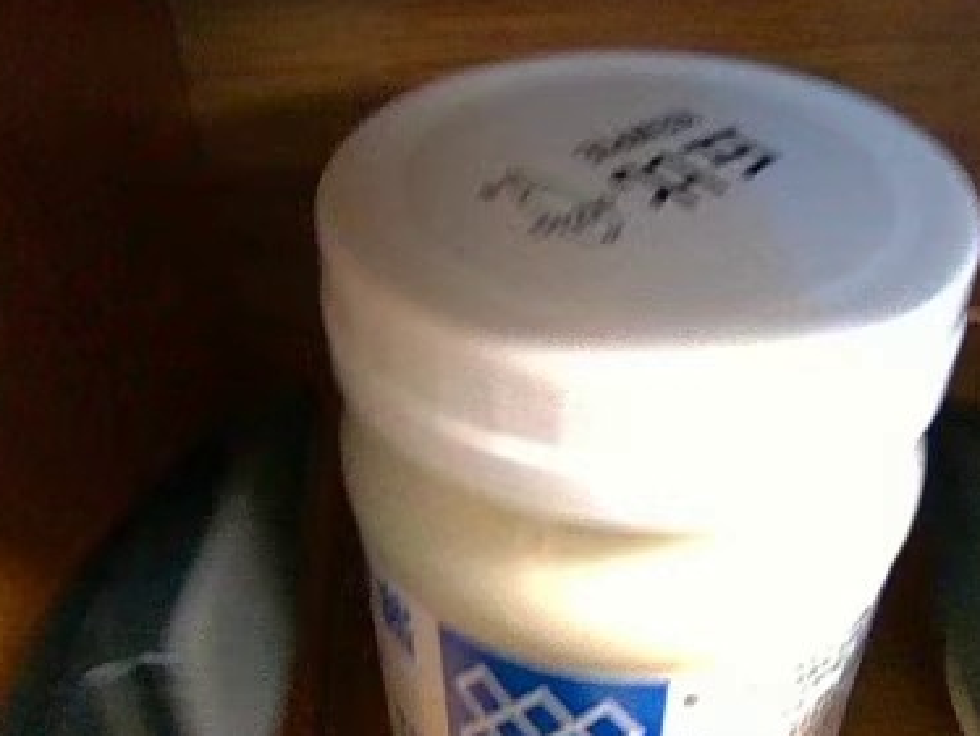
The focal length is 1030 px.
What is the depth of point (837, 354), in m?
0.067
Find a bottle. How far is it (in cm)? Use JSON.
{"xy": [648, 396], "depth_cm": 6.5}
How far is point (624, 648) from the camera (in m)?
0.079
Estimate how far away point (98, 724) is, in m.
0.068
